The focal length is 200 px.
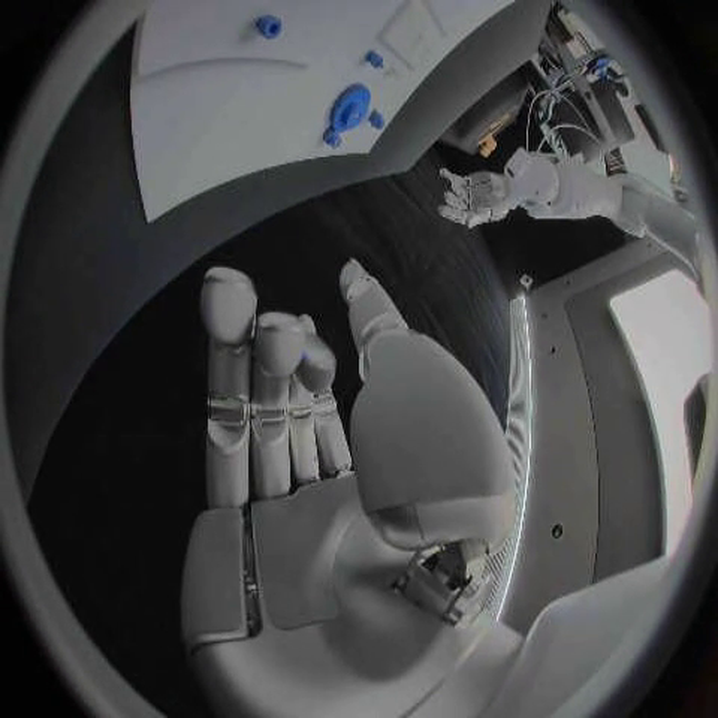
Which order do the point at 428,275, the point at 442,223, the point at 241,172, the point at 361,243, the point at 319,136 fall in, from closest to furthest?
1. the point at 241,172
2. the point at 319,136
3. the point at 361,243
4. the point at 428,275
5. the point at 442,223

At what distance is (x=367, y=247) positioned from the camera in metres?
0.840

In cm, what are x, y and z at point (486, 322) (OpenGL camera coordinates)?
(116.5, 25.7, -151.0)

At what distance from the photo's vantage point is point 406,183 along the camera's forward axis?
1.219 m

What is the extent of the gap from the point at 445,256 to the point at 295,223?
3.536 ft

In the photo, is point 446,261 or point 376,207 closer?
point 376,207

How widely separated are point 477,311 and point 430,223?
67.8 cm

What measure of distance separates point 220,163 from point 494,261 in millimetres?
3063

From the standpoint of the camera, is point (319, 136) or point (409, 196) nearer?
point (319, 136)

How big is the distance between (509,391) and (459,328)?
96.2 cm

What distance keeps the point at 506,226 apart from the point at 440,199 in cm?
127.8

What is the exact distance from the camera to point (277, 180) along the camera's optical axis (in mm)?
226

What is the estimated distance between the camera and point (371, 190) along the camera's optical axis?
0.957 m

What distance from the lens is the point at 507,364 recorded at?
1.674m

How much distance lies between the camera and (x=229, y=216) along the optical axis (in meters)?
0.209

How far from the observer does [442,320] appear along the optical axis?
1068mm

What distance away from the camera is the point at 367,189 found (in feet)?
3.078

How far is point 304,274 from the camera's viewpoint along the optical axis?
0.647 meters

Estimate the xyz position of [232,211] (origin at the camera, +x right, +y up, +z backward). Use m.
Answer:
(-0.157, 0.154, -0.206)

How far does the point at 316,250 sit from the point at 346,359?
34.1 centimetres

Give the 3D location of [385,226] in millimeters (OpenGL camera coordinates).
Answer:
(166, 551, -948)

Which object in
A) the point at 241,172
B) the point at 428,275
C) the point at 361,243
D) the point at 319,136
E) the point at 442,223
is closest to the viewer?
the point at 241,172

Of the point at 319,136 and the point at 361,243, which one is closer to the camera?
the point at 319,136
